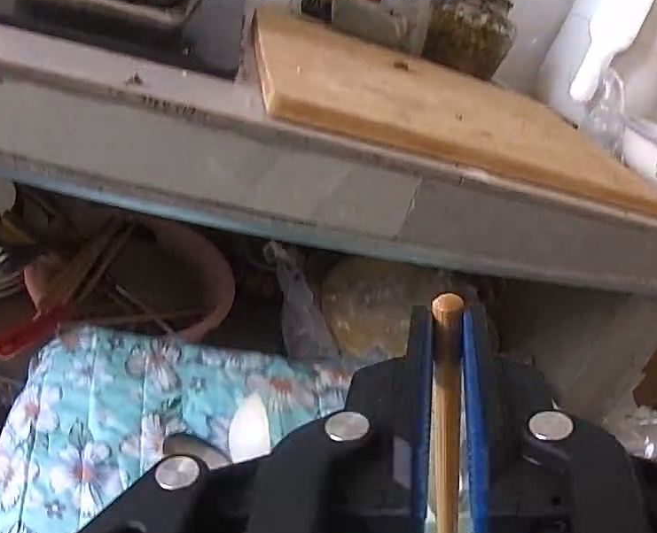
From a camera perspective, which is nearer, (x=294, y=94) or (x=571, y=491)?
(x=571, y=491)

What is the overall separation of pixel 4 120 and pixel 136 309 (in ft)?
1.11

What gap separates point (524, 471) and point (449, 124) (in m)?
0.41

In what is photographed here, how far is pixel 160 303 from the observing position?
2.172ft

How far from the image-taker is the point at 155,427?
45.6 cm

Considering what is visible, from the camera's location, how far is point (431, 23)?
27.99 inches

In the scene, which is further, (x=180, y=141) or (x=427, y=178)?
(x=427, y=178)

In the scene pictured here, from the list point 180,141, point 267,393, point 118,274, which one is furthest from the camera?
point 118,274

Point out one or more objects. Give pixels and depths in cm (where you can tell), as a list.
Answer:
- kettle [623, 34]: 64.7 cm
- grey counter [180, 140]: 35.7 cm
- wooden chopstick [446, 476]
- floral cloth [109, 414]: 44.8 cm
- cutting board [428, 104]

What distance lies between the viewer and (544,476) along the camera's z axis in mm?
72

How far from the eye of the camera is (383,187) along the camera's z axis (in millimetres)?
403

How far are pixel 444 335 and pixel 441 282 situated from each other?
0.61 m

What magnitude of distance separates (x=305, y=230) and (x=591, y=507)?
1.183 ft

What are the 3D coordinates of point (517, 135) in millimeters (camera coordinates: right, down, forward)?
(182, -126, 495)

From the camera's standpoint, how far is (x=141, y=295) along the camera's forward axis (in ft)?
2.15

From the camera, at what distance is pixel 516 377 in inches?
3.65

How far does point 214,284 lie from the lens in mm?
731

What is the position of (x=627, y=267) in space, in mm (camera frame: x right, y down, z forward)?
(307, 8, 506)
